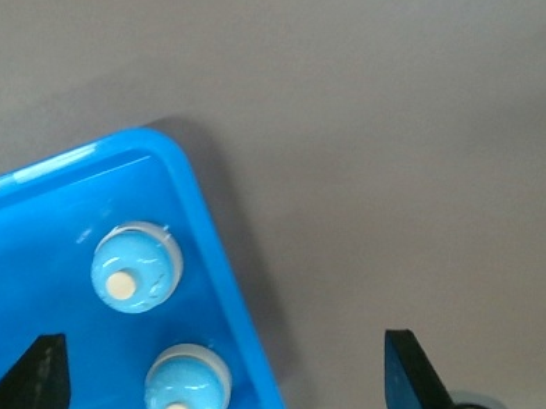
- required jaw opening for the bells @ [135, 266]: 6.4 centimetres
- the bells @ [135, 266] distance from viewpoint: 36.2 centimetres
